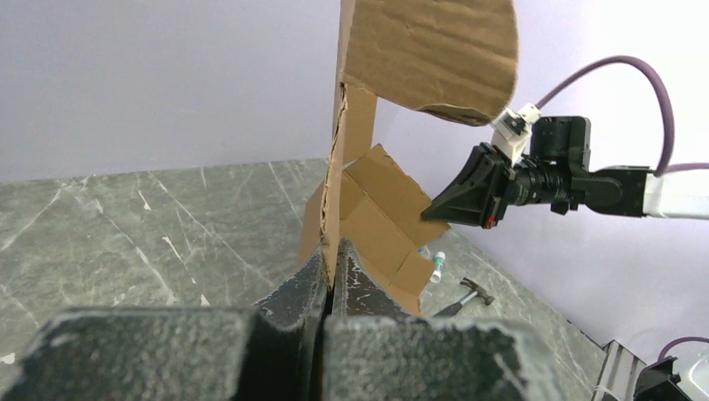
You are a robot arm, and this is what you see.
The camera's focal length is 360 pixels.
For this image, determine the depth of the spot at pixel (591, 164). A rough figure will do. 713 mm
Distance of the spot at pixel (191, 244) from the lens? A rough figure will do. 513 mm
Is the spot at pixel (649, 243) less than 300 mm out from the lens? No
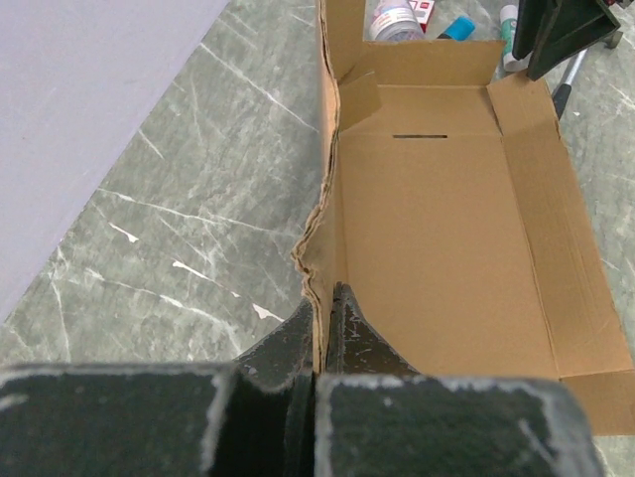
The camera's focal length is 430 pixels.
For this image, determine the depth of the spot at pixel (58, 67). A rough figure will do. 482 mm
Distance of the spot at pixel (493, 108) from the lens? A rough figure will do. 449 mm
Is the spot at pixel (13, 176) less than 700 mm out from the lens? Yes
